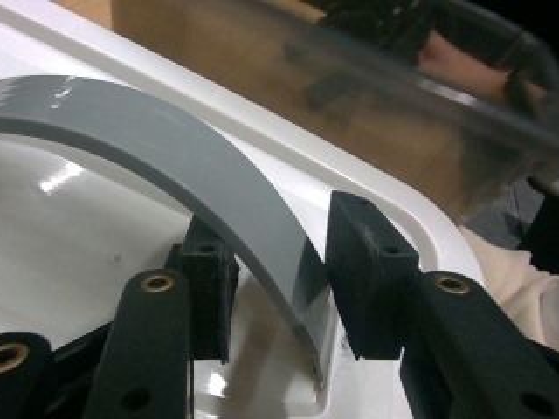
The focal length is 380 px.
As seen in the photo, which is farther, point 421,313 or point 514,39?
point 514,39

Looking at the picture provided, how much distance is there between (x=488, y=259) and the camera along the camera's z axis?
0.405 metres

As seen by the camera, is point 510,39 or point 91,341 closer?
point 91,341

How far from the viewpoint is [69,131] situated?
6.9 centimetres

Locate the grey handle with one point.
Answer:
[163, 149]

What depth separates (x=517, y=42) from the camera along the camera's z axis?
256 millimetres

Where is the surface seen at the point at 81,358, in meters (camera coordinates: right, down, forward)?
(-0.032, 0.024, 0.059)

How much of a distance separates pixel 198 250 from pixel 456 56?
0.291m

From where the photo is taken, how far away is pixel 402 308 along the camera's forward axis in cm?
7.9

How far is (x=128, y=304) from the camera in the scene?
0.060 metres

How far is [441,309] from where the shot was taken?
0.211 feet

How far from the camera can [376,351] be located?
0.270 ft

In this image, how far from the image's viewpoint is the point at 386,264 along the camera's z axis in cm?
7.6

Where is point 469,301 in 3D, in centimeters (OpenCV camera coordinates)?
(3.2, 1.6, 6.7)

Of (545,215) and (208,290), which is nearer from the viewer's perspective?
(208,290)

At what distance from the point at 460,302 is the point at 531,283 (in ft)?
1.328

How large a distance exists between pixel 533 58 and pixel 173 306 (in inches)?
10.69
